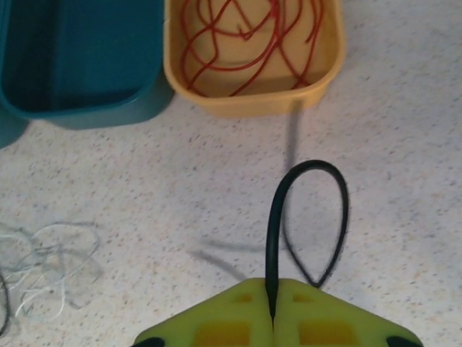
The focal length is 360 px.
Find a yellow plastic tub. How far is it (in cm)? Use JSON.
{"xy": [328, 80], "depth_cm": 30.4}
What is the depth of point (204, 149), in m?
0.368
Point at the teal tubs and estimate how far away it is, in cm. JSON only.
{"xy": [85, 35], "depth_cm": 41.5}
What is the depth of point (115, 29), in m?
0.414
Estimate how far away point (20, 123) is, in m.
0.379
